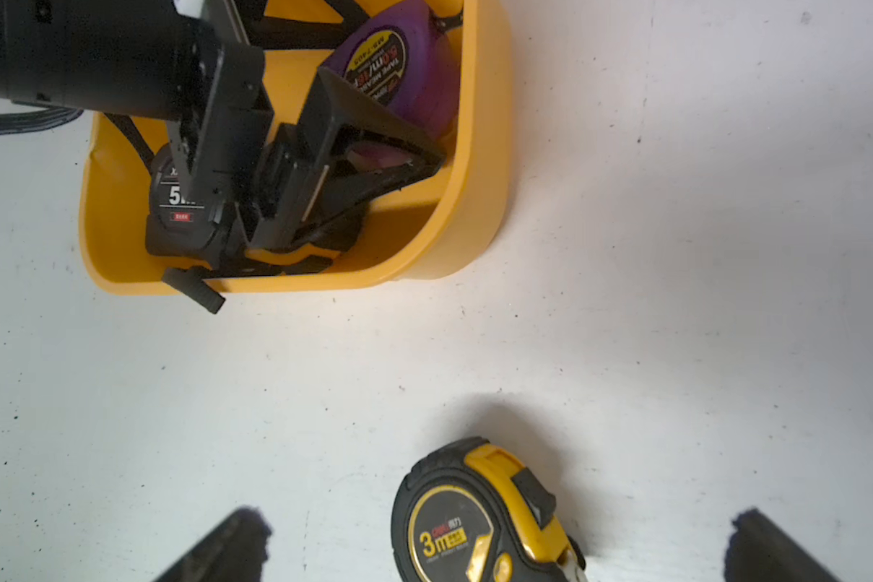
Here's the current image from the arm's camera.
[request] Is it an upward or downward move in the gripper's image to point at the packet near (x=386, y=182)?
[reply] no packet visible
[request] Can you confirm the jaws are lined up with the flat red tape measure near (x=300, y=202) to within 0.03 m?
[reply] not in frame
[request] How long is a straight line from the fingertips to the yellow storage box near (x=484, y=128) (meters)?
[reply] 0.128
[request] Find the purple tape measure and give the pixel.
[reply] (x=424, y=53)
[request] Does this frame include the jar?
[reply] no
